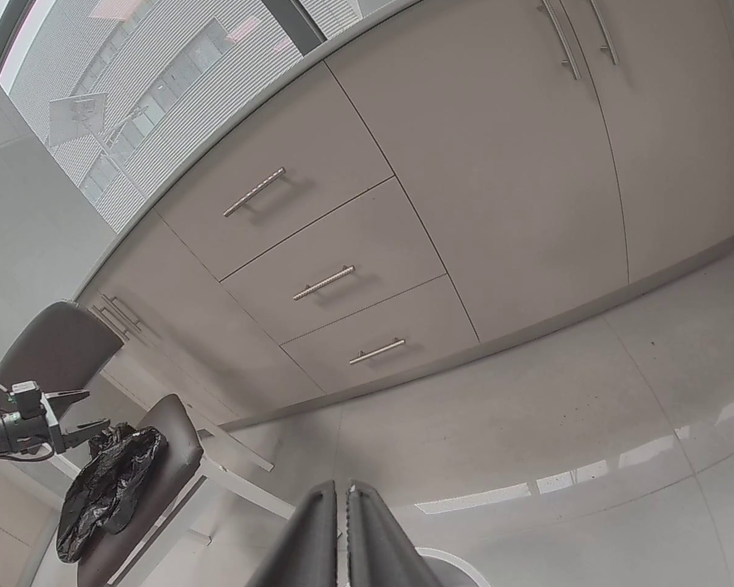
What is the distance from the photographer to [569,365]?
679mm

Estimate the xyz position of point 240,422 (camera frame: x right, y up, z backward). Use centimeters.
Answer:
(-49.1, -50.0, -111.1)

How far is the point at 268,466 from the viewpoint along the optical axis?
0.889 metres

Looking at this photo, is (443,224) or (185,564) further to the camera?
(185,564)

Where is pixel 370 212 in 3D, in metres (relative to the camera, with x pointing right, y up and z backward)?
(0.007, 0.147, -0.570)

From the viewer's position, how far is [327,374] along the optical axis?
0.830 meters

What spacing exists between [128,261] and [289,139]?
20.15 inches

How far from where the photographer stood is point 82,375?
0.554 metres

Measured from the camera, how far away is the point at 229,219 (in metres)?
0.586

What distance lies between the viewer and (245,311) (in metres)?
0.721

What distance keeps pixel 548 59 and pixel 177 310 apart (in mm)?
936

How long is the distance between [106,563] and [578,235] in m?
1.035

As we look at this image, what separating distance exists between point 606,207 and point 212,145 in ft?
2.422

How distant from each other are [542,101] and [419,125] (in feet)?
0.680

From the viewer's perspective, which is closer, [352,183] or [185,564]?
[352,183]

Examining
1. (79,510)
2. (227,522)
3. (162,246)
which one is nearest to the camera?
(79,510)

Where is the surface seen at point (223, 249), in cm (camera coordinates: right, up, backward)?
(-30.0, 9.7, -62.5)

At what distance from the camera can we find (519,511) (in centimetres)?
49.8

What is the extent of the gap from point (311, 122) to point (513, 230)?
1.337ft

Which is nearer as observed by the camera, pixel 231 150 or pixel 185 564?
pixel 231 150

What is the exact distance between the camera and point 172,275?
0.670 m

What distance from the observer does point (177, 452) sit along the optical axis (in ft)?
1.400

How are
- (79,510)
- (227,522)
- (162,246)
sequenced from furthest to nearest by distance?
1. (227,522)
2. (162,246)
3. (79,510)
